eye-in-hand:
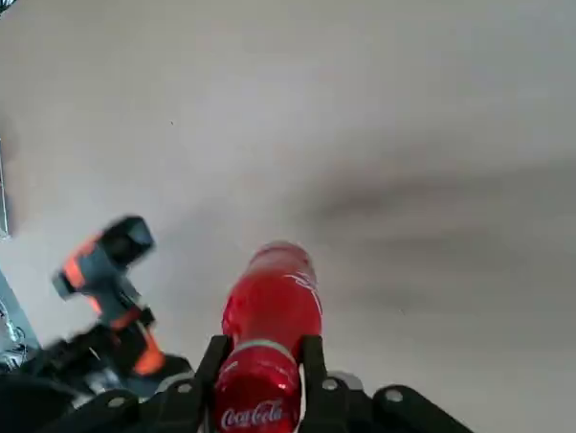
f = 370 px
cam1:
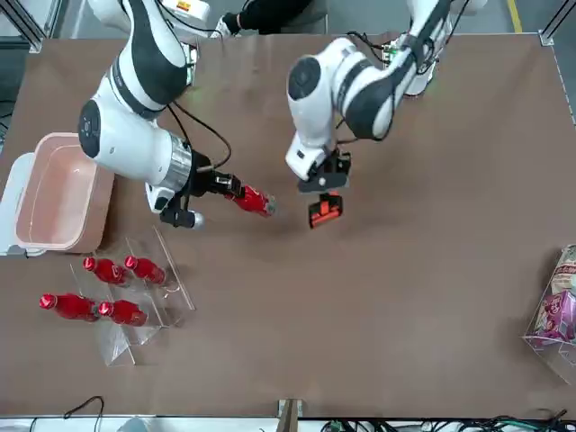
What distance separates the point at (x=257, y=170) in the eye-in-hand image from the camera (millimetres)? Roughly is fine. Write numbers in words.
five hundred twenty-one millimetres

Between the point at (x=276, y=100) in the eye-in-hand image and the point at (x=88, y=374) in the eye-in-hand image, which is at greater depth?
the point at (x=276, y=100) in the eye-in-hand image

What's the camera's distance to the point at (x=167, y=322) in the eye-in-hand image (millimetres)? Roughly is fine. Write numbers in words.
seven hundred eleven millimetres

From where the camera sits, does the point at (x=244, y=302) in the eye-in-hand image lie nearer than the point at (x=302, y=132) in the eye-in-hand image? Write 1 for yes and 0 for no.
1

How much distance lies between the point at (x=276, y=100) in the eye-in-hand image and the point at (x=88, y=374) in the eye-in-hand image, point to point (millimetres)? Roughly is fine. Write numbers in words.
three hundred sixty-six millimetres

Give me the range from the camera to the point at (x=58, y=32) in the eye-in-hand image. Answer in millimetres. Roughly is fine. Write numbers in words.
six hundred twenty-four millimetres

